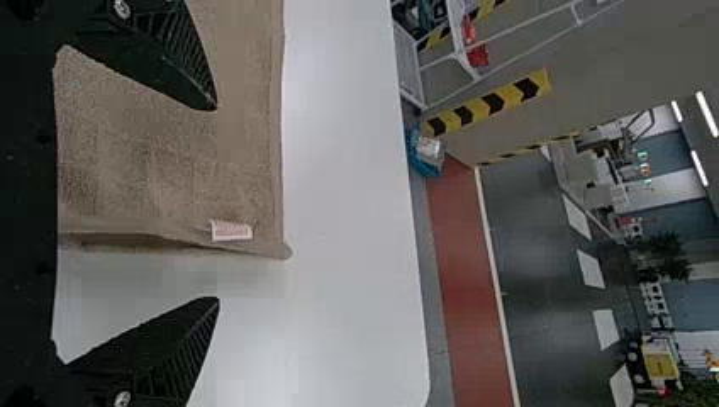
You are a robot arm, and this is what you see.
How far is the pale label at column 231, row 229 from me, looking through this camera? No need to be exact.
The z-distance from the camera to the pale label at column 231, row 229 is 24 cm.
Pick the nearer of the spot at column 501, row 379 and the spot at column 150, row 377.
The spot at column 501, row 379 and the spot at column 150, row 377 differ in depth, and the closer of them is the spot at column 150, row 377.
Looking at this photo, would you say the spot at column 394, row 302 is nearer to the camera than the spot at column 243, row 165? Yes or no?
No
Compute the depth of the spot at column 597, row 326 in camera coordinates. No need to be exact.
The estimated depth of the spot at column 597, row 326 from the camera is 556 cm.
